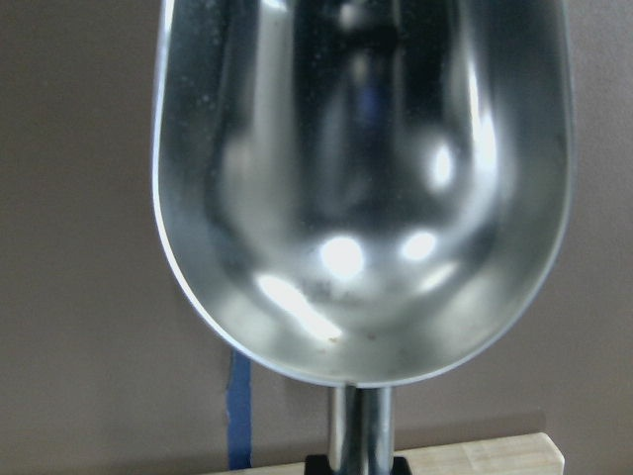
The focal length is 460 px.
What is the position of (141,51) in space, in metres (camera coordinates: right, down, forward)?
(-0.053, -0.055, 0.138)

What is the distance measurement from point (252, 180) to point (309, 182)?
1.7cm

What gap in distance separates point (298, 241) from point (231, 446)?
0.355 feet

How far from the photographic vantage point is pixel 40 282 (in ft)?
0.523

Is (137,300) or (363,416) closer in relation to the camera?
(363,416)

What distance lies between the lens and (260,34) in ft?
0.429

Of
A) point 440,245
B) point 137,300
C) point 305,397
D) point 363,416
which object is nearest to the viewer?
point 363,416

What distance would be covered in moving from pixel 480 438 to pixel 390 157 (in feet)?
0.469

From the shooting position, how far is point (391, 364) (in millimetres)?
116

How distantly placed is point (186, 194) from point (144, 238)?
0.040 metres

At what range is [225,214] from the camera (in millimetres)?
132

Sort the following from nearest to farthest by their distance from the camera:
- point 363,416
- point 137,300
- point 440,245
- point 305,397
point 363,416
point 440,245
point 137,300
point 305,397

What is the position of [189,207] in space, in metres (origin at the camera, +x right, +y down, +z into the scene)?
(-0.036, -0.008, 0.128)

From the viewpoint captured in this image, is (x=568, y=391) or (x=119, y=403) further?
(x=568, y=391)

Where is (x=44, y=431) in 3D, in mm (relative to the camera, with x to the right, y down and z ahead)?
(-109, 78, 181)

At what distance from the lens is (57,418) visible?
0.587 ft

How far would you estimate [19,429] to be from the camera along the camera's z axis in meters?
0.179

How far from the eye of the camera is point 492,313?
13.0cm

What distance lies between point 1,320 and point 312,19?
0.148 m

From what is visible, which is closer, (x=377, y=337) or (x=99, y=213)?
(x=377, y=337)

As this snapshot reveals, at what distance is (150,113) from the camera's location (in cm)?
14.4

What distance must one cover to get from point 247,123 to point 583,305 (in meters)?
0.153

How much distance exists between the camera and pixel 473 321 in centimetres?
12.9
